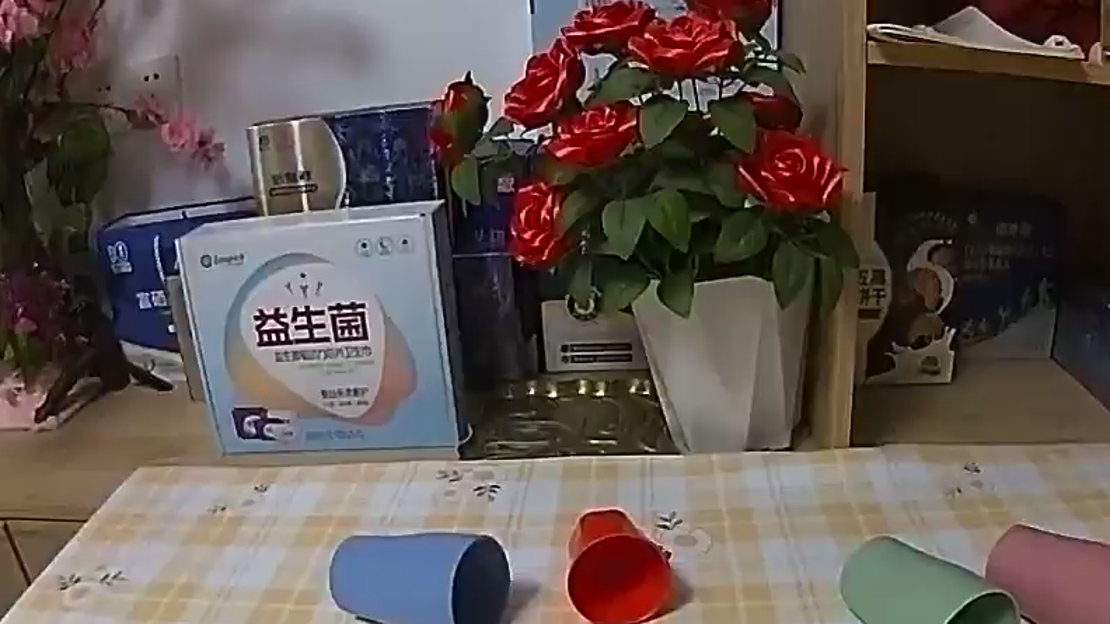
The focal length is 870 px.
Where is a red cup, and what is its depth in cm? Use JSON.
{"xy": [620, 574], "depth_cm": 57.6}
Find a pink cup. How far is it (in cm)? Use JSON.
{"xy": [1088, 592], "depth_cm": 47.4}
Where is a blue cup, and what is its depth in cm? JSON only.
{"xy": [433, 586], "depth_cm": 49.4}
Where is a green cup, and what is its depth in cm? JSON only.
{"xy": [917, 599], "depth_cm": 47.5}
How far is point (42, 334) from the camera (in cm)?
94.5
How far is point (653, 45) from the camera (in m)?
0.578
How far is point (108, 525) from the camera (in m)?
0.657
